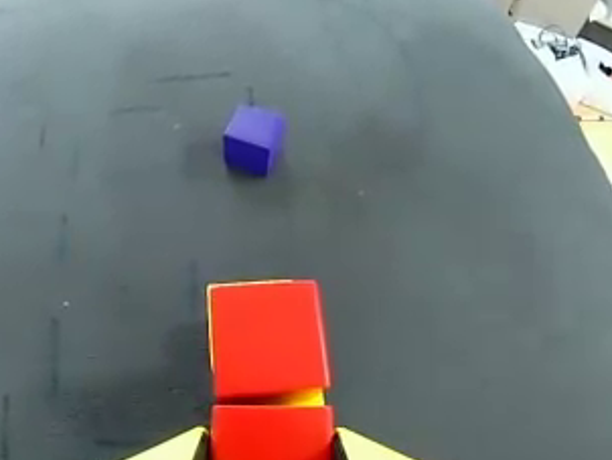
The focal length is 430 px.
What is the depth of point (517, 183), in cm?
29.9
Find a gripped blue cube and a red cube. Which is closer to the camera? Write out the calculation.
Gripped blue cube: pixel (256, 130), depth ≈ 25.7 cm
Red cube: pixel (270, 450), depth ≈ 10.4 cm
Comparison: 10.4 < 25.7
Answer: red cube
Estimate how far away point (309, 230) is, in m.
0.27
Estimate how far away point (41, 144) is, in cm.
28.1
